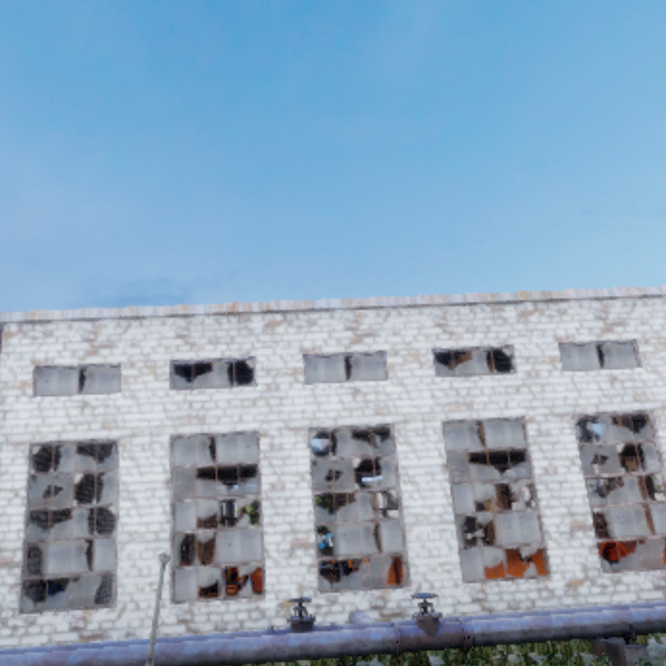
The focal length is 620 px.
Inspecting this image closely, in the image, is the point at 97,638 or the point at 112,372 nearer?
the point at 97,638

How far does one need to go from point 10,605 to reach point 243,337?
1085 cm

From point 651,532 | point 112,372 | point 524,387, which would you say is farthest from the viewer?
point 651,532

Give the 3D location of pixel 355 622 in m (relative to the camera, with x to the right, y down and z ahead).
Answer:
(0.57, 8.20, 17.14)

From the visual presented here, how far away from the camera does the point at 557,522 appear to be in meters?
20.2

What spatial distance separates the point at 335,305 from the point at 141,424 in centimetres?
769

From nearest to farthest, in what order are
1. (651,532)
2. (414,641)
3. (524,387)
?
(414,641) → (524,387) → (651,532)

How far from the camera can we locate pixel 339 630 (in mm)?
15337

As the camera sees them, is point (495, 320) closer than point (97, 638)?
No

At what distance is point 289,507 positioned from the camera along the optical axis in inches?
764

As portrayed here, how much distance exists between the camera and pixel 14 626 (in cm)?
1739

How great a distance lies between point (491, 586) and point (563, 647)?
263 cm

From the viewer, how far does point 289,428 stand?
66.3 feet

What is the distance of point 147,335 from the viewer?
20.7 metres

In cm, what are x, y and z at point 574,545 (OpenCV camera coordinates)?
(763, 687, 2001)

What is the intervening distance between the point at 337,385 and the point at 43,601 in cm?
1354

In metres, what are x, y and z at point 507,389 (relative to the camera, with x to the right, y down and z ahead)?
(5.88, 2.03, 21.48)

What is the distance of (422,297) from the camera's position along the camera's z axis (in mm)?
22011

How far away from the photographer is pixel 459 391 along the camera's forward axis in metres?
21.3

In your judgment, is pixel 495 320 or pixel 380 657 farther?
pixel 495 320

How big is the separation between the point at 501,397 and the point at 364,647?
10.1 m

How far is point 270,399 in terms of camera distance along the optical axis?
67.1ft

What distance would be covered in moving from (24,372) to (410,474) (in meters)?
13.2
